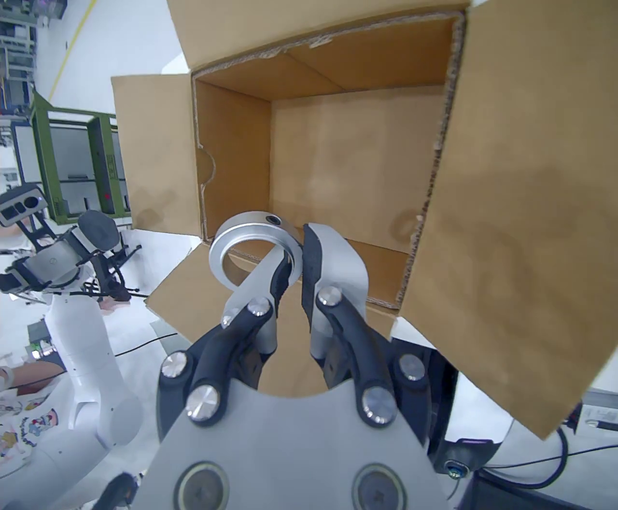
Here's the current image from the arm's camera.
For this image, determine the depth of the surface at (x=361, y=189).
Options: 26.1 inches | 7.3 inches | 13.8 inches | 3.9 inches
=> 13.8 inches
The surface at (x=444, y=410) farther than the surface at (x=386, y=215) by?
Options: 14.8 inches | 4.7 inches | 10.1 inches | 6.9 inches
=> 10.1 inches
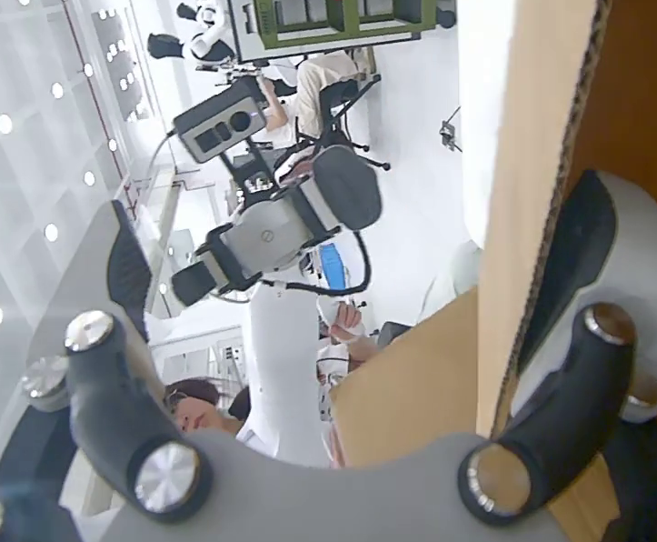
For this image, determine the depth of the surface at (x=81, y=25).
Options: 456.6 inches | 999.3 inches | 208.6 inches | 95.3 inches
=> 208.6 inches
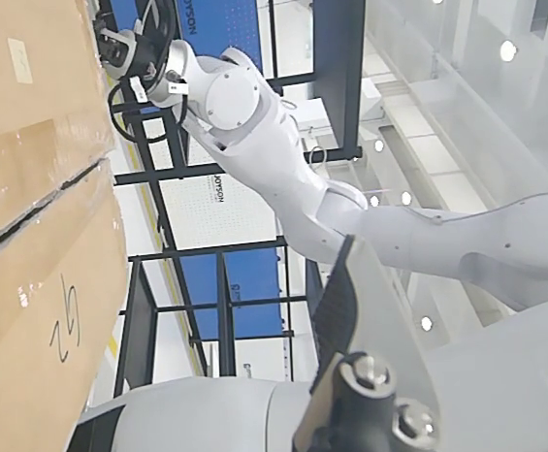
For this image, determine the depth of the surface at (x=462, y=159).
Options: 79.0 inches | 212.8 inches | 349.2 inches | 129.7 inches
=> 212.8 inches
